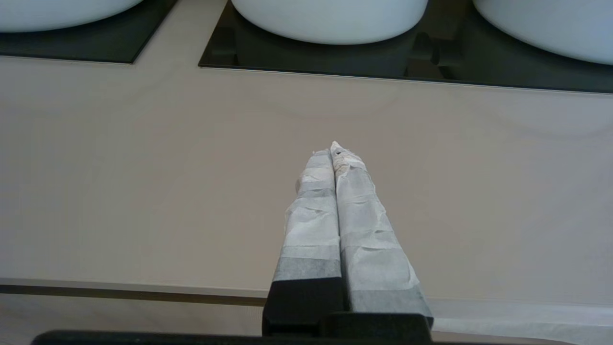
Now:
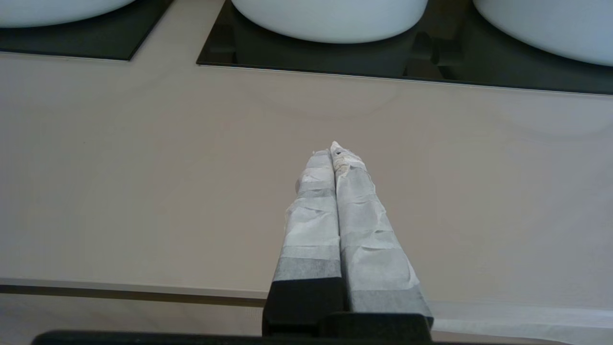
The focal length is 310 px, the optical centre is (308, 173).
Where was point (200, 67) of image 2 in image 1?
[202, 69]
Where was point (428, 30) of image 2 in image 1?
[429, 31]
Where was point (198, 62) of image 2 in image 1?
[200, 64]
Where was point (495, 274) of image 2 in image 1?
[497, 273]
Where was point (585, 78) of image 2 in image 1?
[586, 77]
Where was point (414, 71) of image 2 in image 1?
[415, 71]
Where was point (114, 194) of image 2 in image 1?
[117, 196]
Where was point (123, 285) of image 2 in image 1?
[126, 286]
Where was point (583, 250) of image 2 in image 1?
[586, 249]
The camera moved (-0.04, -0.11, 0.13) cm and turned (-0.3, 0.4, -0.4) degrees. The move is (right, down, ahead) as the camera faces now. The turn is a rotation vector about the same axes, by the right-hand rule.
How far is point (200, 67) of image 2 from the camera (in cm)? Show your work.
Match in image 1: (202, 69)
Lens distortion: small
With the camera's turn undone = (202, 69) rotated by (0.3, -0.4, 0.4) degrees = (200, 66)
Shift in y = 66 − 67 = -1 px, too small to triangulate
Depth ≈ 37.5 cm
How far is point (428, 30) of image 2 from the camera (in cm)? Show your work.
Match in image 1: (429, 31)
Lens distortion: small
With the camera's turn undone = (429, 31) rotated by (0.3, -0.4, 0.4) degrees = (428, 30)
Shift in x = 428 − 428 = 0 px, too small to triangulate
Depth ≈ 44.5 cm
